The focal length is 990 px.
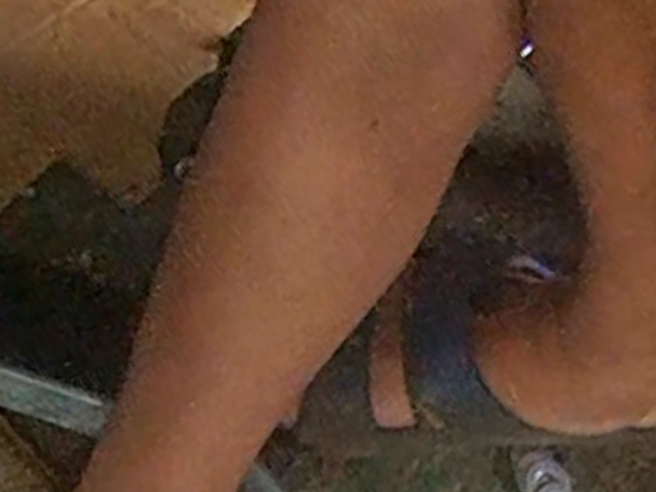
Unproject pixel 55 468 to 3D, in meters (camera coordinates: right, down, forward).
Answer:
(-0.141, 0.116, 0.504)

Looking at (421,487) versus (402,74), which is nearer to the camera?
(402,74)

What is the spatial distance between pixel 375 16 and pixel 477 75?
1.82 inches

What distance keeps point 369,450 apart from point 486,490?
6.7cm

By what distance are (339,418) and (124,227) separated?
0.17 meters

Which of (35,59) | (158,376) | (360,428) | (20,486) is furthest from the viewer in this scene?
(35,59)

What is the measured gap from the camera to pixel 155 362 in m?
0.38

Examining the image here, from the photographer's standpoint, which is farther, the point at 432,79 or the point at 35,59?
the point at 35,59

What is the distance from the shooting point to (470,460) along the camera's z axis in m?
0.54

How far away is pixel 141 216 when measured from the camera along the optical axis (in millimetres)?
573

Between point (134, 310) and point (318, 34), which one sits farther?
point (134, 310)

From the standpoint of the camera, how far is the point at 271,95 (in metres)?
0.35

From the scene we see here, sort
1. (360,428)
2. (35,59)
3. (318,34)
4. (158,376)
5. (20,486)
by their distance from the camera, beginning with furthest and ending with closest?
1. (35,59)
2. (360,428)
3. (20,486)
4. (158,376)
5. (318,34)

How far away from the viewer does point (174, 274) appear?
14.86 inches

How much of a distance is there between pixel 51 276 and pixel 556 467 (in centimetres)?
30.0

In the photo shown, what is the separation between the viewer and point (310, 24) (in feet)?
1.09

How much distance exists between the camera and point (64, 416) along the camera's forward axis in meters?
0.50

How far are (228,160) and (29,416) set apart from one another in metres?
0.23

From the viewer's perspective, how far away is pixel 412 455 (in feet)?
1.77

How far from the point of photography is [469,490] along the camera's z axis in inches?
21.07

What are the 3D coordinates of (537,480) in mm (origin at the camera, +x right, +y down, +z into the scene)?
(114, 127, 541)

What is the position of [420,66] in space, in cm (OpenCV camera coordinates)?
(3.1, -6.0, 33.9)

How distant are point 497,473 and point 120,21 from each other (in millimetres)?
385
